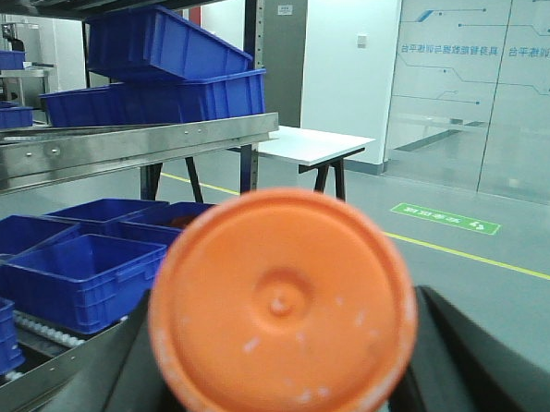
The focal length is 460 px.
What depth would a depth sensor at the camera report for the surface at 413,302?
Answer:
Somewhere near 8.2 cm.
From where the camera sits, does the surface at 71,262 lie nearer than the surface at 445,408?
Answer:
no
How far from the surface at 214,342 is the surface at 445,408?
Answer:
The distance is about 4.0 cm.
